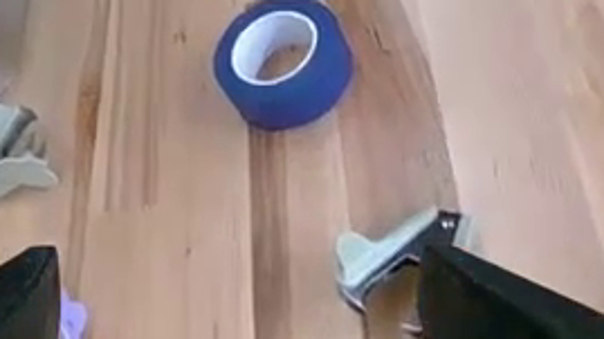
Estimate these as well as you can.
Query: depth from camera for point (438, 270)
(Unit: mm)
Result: 105 mm.
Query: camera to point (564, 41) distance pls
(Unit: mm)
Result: 322 mm.
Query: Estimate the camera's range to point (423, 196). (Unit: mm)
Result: 307 mm.
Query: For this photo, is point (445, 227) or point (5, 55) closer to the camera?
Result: Point (445, 227).
